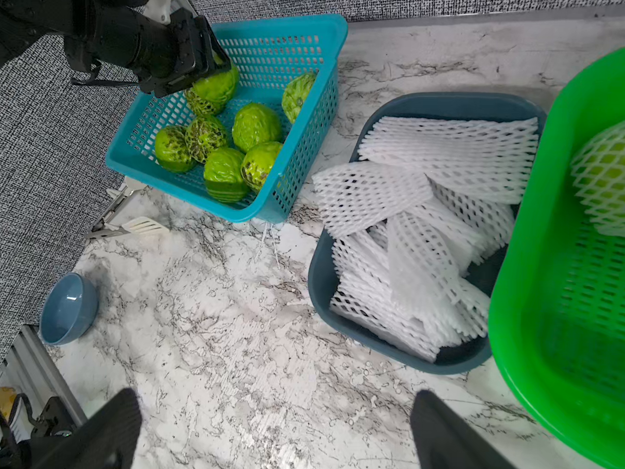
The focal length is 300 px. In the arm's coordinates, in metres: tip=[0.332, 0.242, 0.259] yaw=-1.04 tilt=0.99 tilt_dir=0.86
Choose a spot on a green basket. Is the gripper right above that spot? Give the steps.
Green basket: at (513, 312)
Going straight down, the gripper lands at: (393, 401)
Error right in the image ≈ 0.097 m
Error up in the image ≈ 0.052 m
Image right, in the arm's axes = (cos(yaw), sin(yaw)) = (cos(-1.04), sin(-1.04)) = (0.506, -0.862)
Image up, in the arm's axes = (-sin(yaw), cos(yaw)) = (0.862, 0.506)
Move = error right × image right + error up × image up = 0.097 × (0.506, -0.862) + 0.052 × (0.862, 0.506) = (0.094, -0.057) m
Goal = tip + move = (0.332, 0.242) + (0.094, -0.057) = (0.426, 0.185) m
Length of the move = √(0.094² + (-0.057)²) = 0.110 m
Lined up (within 0.02 m)? 0.110 ≥ 0.02, so no
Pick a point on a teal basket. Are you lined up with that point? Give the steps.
Teal basket: at (279, 23)
Going straight down, the gripper lands at: (393, 401)
Error right in the image ≈ -0.066 m
Error up in the image ≈ 0.420 m
Image right, in the arm's axes = (cos(yaw), sin(yaw)) = (cos(-1.04), sin(-1.04)) = (0.506, -0.862)
Image up, in the arm's axes = (-sin(yaw), cos(yaw)) = (0.862, 0.506)
Move = error right × image right + error up × image up = -0.066 × (0.506, -0.862) + 0.420 × (0.862, 0.506) = (0.329, 0.269) m
Goal = tip + move = (0.332, 0.242) + (0.329, 0.269) = (0.661, 0.511) m
Length of the move = √(0.329² + 0.269²) = 0.425 m
Lined up (within 0.02 m)? 0.425 ≥ 0.02, so no
